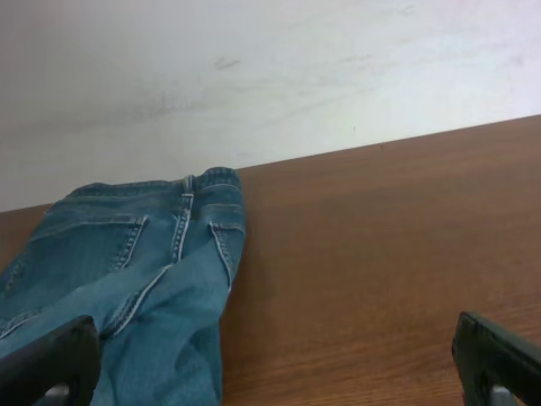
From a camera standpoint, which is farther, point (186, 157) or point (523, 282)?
point (186, 157)

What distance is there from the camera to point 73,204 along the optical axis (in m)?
0.45

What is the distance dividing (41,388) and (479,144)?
2.012 ft

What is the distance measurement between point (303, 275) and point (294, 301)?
1.41 inches

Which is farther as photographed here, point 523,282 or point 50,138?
point 50,138

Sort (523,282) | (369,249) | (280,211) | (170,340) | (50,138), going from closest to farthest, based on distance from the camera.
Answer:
(170,340)
(523,282)
(369,249)
(280,211)
(50,138)

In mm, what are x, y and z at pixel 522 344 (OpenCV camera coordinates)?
(51, 29, 72)

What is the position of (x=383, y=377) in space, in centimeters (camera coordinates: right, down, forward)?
(8.1, 12.5, 26.0)

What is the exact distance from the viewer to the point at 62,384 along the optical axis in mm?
81

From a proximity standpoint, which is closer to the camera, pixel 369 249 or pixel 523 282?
pixel 523 282

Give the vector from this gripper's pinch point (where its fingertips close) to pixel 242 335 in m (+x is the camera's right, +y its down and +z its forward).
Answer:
(-0.025, 0.081, 0.221)

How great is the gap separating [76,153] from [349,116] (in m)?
0.46

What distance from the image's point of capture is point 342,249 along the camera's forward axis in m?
0.39

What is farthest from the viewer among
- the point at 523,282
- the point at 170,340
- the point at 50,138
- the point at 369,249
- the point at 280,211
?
the point at 50,138

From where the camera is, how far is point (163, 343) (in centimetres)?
23.4

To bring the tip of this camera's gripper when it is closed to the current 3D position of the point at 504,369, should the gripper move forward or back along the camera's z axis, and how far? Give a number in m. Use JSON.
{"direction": "back", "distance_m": 0.022}

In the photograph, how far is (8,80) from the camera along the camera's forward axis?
0.56 m

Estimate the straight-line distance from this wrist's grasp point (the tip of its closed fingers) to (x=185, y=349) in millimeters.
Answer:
159

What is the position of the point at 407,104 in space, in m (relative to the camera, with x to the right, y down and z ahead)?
(0.224, -0.161, 0.593)

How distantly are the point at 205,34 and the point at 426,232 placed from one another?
16.12 inches

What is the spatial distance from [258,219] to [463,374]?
1.291 ft

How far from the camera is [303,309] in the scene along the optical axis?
330 millimetres

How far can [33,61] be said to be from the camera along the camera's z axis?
1.790 ft

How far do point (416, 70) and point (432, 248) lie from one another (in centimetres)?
33.0

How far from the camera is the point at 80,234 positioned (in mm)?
387

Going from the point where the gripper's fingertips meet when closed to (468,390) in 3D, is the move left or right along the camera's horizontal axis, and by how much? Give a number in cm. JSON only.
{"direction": "right", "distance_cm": 4.7}

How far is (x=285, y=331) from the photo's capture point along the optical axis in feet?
1.02
